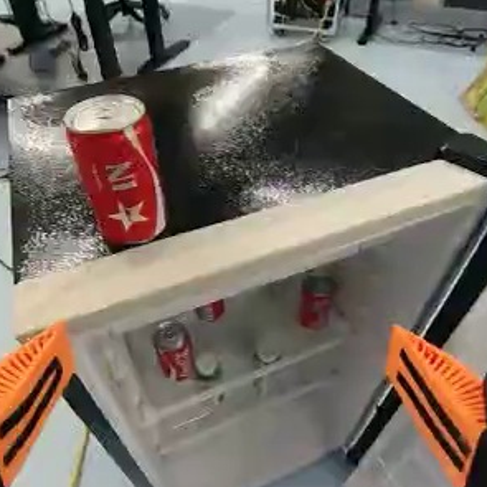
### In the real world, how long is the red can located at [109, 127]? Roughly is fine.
5 inches

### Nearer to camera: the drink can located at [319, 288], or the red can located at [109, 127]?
The red can

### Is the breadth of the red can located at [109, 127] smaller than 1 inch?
Nope

